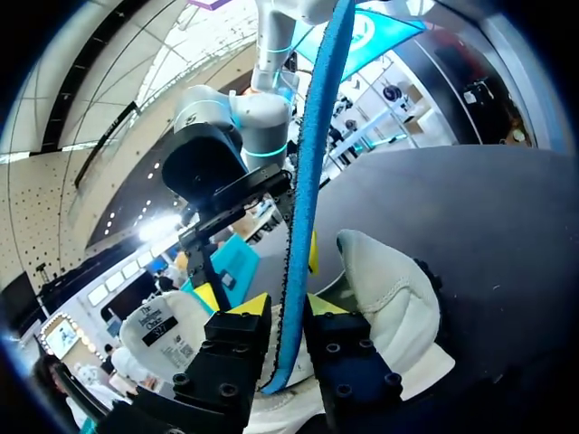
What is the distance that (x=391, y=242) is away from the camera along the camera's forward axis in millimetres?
246

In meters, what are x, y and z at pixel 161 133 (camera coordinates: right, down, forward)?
(-4.082, -2.855, 4.720)

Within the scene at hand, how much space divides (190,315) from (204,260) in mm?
59

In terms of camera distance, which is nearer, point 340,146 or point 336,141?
point 340,146

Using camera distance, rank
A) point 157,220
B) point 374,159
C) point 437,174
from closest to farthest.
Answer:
1. point 437,174
2. point 374,159
3. point 157,220

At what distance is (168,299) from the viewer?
122 millimetres

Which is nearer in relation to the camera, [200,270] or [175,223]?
[200,270]

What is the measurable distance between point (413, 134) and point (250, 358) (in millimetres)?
2249

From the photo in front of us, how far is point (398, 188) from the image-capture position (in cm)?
34.6

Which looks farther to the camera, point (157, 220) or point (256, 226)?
point (157, 220)

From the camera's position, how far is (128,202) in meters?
5.061

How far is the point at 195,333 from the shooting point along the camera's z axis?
0.122m

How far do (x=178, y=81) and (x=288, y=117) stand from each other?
6.476 meters

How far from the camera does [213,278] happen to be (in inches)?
6.70

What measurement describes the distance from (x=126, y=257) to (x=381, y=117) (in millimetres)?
7791

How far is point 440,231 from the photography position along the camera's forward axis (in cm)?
18.0

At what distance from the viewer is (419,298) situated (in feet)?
0.254

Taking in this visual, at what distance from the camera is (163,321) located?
11.2 centimetres

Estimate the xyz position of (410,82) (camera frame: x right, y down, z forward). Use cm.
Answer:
(192.2, -218.2, 193.4)

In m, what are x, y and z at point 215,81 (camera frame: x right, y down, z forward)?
(-2.278, -4.426, 4.553)

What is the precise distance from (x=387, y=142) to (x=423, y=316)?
15.965 feet

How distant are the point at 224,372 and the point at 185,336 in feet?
0.324

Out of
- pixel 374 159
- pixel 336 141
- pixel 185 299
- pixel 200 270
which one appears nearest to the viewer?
pixel 185 299
